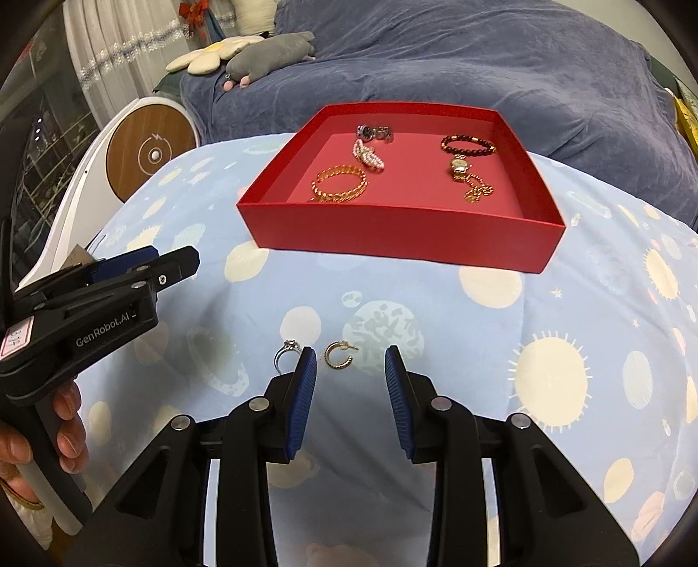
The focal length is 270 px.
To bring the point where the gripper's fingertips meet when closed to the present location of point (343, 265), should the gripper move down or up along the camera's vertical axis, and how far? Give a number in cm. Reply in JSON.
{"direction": "up", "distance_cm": 5.0}

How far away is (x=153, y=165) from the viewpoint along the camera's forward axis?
0.784m

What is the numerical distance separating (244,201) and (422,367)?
177 millimetres

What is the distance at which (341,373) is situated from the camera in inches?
6.09

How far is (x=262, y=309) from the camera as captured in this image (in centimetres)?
19.0

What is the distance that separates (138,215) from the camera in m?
0.332

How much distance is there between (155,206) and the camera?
0.334m

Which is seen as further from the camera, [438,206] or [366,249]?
[438,206]

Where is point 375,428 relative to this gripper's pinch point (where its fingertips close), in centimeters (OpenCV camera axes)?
(1.3, 4.3, 0.3)

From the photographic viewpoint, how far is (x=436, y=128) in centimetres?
30.9

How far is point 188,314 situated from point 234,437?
173 mm

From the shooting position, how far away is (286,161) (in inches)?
9.83

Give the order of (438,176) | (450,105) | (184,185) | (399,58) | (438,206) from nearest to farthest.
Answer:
(438,206) → (438,176) → (450,105) → (184,185) → (399,58)

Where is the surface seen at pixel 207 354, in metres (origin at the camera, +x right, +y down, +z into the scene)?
(-0.104, 0.052, 0.173)

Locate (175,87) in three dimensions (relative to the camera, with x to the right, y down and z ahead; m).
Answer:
(-0.798, -0.902, 0.784)

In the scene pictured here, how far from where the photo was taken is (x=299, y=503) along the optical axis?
0.358 ft

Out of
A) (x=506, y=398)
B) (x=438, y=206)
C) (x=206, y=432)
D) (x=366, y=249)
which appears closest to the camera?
(x=206, y=432)

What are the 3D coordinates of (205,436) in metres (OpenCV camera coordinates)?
(-0.045, 0.048, 0.065)

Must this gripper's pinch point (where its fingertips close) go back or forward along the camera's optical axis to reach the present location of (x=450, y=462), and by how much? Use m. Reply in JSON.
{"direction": "back", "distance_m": 0.077}

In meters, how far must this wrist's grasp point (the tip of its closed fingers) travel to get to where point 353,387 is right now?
0.031

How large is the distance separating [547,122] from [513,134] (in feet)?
1.788

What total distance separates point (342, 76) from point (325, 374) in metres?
0.890

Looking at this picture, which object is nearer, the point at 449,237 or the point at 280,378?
the point at 280,378

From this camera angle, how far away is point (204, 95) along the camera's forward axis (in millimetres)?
832

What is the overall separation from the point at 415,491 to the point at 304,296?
0.147 metres

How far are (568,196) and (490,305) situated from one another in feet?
0.618

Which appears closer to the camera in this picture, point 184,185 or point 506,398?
point 506,398
